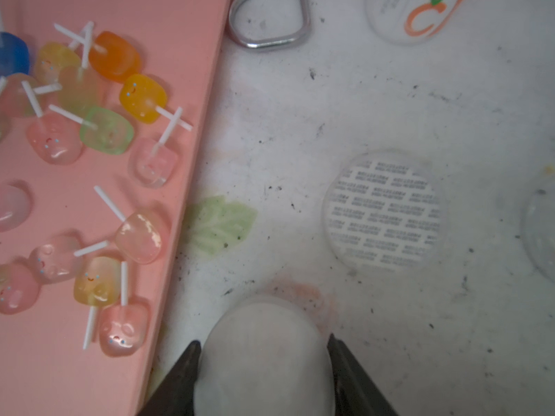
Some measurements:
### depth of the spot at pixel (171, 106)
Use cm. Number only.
12.6

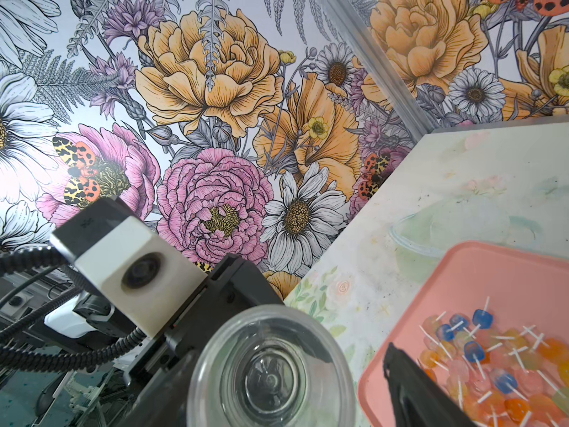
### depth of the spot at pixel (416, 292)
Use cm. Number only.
41.1

